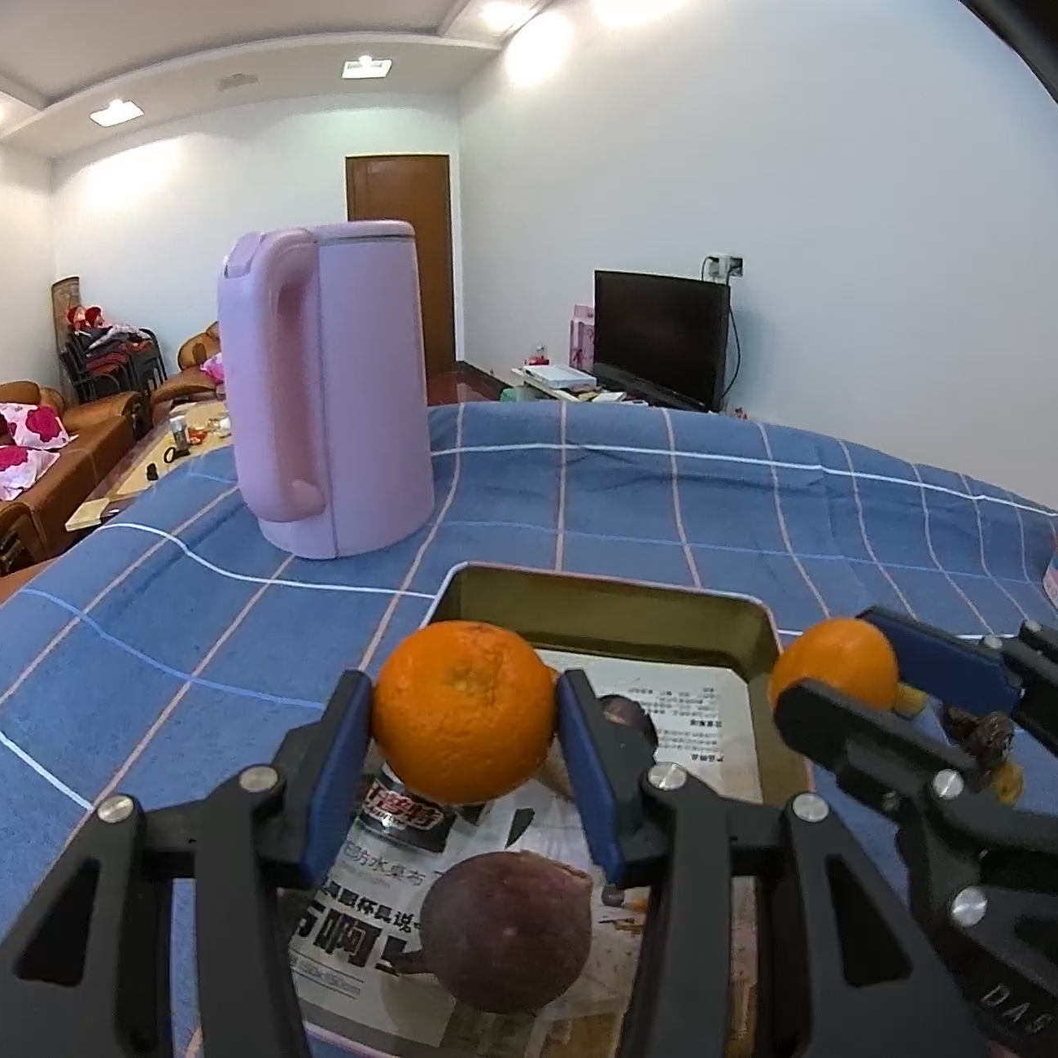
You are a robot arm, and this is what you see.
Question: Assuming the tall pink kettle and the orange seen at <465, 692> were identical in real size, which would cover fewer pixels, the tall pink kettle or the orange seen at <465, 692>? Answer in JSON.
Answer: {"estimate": "the tall pink kettle"}

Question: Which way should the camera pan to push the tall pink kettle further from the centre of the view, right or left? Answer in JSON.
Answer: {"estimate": "right"}

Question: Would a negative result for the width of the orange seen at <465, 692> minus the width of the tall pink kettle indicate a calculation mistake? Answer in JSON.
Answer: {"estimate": "no"}

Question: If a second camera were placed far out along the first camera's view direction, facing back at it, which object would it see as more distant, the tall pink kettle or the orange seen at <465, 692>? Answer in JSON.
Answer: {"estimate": "the orange"}

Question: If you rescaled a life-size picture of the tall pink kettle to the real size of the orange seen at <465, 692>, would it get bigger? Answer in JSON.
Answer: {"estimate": "no"}

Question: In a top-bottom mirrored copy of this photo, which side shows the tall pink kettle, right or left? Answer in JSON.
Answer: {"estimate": "left"}

